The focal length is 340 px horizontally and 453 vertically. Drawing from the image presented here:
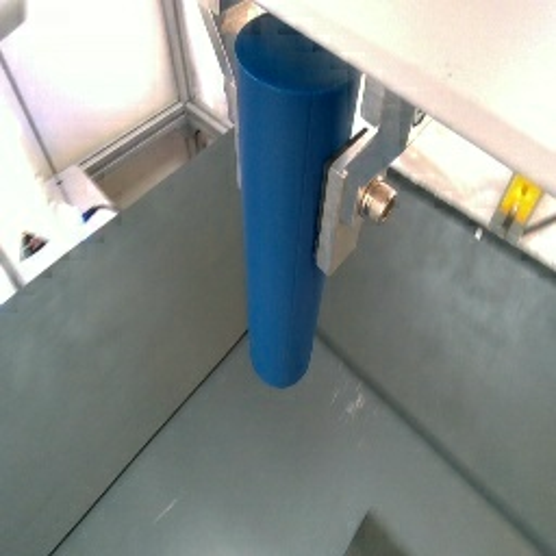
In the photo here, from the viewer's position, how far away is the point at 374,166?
11.6cm

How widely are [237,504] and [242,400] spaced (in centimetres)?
10.3

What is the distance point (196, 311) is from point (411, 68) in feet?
1.452

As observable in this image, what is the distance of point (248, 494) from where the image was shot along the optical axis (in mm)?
422

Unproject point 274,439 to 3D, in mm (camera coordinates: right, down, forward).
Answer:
(4, 159, 453)

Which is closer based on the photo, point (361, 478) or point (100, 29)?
point (361, 478)

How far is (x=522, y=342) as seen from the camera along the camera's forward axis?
39.3 cm

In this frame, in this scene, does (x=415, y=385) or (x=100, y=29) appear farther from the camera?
(x=100, y=29)

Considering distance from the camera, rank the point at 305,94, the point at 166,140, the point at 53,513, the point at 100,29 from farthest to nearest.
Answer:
the point at 166,140
the point at 100,29
the point at 53,513
the point at 305,94

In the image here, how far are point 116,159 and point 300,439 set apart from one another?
26.40 inches

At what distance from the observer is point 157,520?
1.343 feet

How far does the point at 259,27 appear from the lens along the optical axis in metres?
0.115

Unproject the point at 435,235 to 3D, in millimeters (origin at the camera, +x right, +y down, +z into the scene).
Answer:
(215, -44, 444)

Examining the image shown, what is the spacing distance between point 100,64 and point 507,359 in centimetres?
89.1

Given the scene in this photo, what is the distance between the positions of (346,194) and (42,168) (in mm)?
901

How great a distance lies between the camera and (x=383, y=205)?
0.387ft

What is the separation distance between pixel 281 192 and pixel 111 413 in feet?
1.291

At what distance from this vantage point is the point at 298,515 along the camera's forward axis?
40.8 cm

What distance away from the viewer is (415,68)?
0.068 metres

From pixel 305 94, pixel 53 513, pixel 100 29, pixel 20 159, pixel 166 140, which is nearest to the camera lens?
pixel 305 94

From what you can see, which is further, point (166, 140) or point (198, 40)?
point (166, 140)

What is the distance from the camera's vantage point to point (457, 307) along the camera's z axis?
428 millimetres

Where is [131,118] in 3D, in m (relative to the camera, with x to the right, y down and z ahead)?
(-0.363, -0.316, 0.878)
